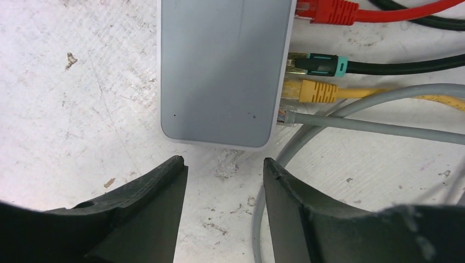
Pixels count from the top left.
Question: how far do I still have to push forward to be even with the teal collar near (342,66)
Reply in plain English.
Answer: To be level with the teal collar near (342,66), the gripper must still advance 3.2 centimeters.

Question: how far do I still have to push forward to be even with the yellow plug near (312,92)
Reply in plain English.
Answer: To be level with the yellow plug near (312,92), the gripper must still advance 2.5 centimeters.

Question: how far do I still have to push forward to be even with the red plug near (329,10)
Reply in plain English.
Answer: To be level with the red plug near (329,10), the gripper must still advance 4.7 centimeters.

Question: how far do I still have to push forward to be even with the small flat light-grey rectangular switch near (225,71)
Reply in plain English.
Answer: To be level with the small flat light-grey rectangular switch near (225,71), the gripper must still advance 2.6 centimeters.

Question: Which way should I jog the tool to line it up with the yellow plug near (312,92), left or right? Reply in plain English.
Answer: Horizontally, the yellow plug near (312,92) is offset from the gripper to the right.

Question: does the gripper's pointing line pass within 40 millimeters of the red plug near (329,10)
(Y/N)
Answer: N

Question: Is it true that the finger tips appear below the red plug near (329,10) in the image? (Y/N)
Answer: Y.

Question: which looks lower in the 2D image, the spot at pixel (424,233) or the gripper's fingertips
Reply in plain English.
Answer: In the 2D image, the spot at pixel (424,233) appears lower than the gripper's fingertips.

